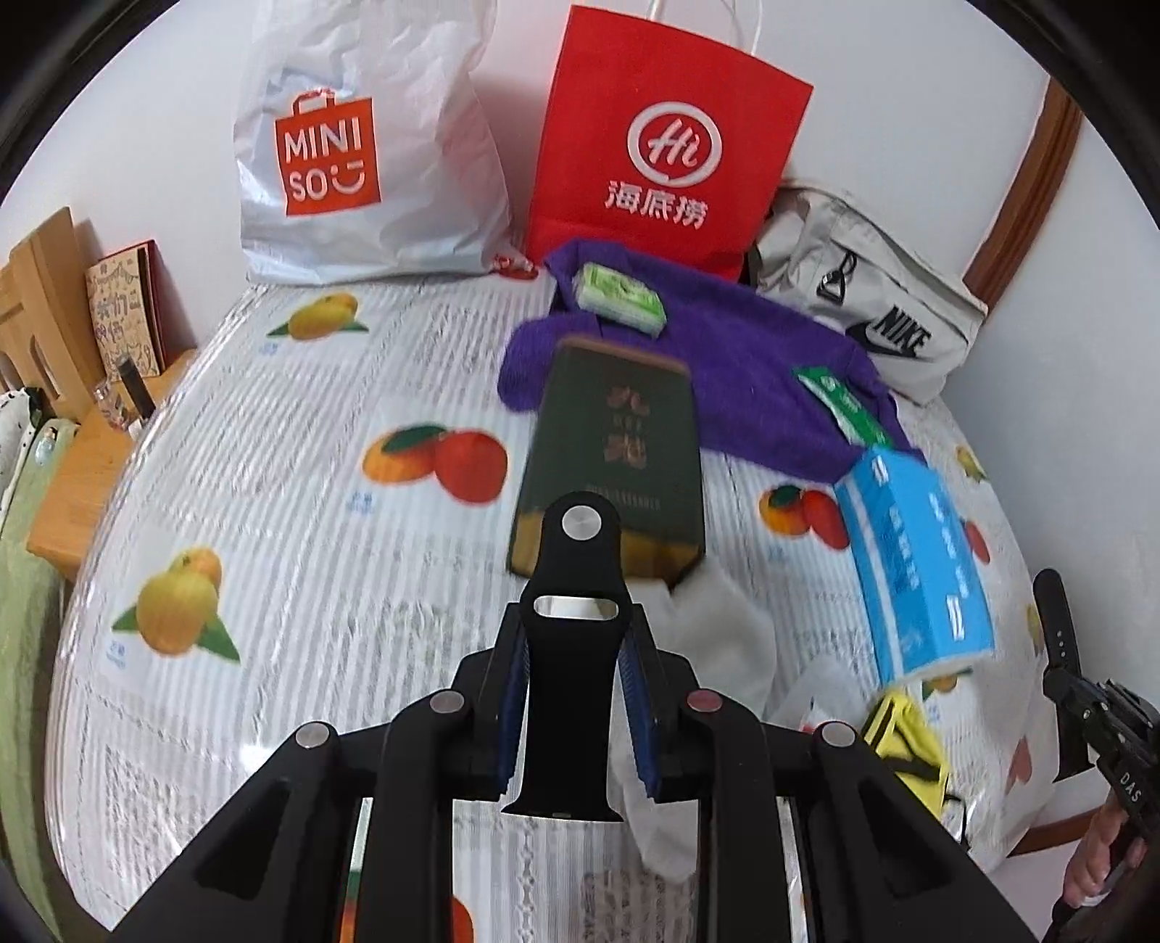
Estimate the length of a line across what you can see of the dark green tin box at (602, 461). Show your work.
Physical size ≈ 7.8 cm
Opposite edges: (528, 453), (701, 472)
Apparent size = sqrt((701 - 528)^2 + (472 - 453)^2) = 174 px
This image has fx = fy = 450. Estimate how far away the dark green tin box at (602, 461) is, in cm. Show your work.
Depth = focal length * physical size / apparent size = 450 * 7.8 / 174 = 20.2 cm
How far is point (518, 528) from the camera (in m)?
0.18
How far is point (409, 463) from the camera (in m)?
0.24
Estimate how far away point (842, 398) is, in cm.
36.4
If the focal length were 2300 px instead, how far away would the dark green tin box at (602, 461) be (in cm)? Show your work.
Depth = focal length * physical size / apparent size = 2300 * 7.8 / 174 = 103.1 cm
